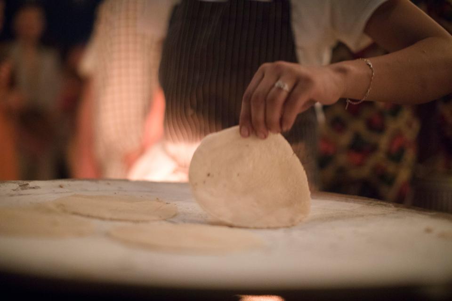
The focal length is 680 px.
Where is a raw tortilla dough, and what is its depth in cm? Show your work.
Pixel: (186, 237)
Opposite edges: (108, 233), (262, 242)
Size in pixels = sqrt((262 - 108)^2 + (242 - 233)^2) = 154 px
Actual size ≈ 15.4 cm
Distance = focal length * actual size / size in pixels = 680 * 15.4 / 154 = 68.0 cm
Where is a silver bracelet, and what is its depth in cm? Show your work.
Pixel: (368, 88)
Opposite edges: (346, 109), (371, 63)
Size in pixels = sqrt((371 - 346)^2 + (109 - 63)^2) = 52 px
Actual size ≈ 7.0 cm
Distance = focal length * actual size / size in pixels = 680 * 7.0 / 52 = 91.5 cm
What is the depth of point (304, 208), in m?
0.80
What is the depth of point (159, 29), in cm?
131.4
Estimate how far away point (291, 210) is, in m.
0.80
